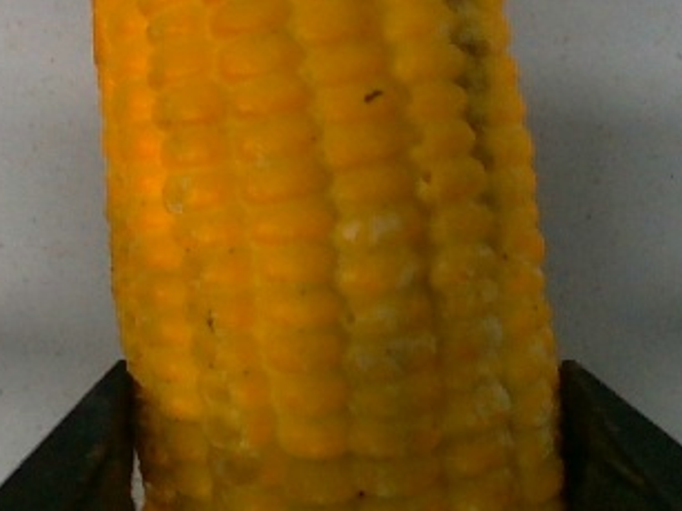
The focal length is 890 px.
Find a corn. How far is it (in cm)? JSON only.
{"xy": [325, 221], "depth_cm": 7.5}
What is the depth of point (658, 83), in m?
0.12
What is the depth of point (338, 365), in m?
0.08
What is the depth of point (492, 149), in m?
0.08
